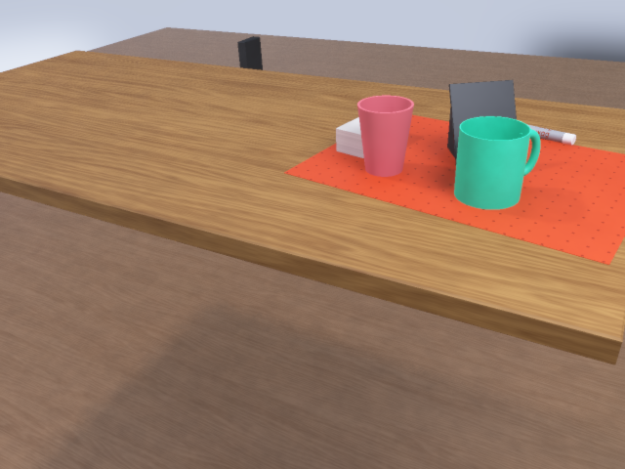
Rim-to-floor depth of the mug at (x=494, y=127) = 8.0 cm
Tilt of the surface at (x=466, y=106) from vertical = 32°
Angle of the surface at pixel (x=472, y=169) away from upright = 0°
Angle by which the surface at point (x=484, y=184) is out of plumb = 1°
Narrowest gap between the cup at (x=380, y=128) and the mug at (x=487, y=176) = 6.9 cm
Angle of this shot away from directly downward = 59°
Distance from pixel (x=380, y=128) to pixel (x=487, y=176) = 14.6 cm
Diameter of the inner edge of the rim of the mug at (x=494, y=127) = 7.5 cm
